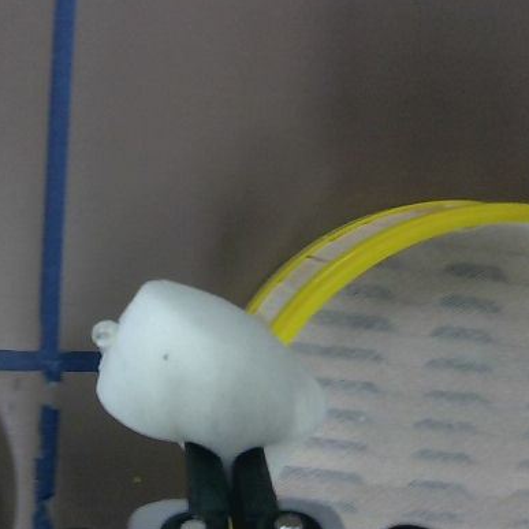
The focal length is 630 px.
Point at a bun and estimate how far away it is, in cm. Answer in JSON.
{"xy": [204, 379], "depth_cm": 16.8}
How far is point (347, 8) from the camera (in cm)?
31.1
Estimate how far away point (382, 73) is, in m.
0.313
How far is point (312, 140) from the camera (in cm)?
31.2
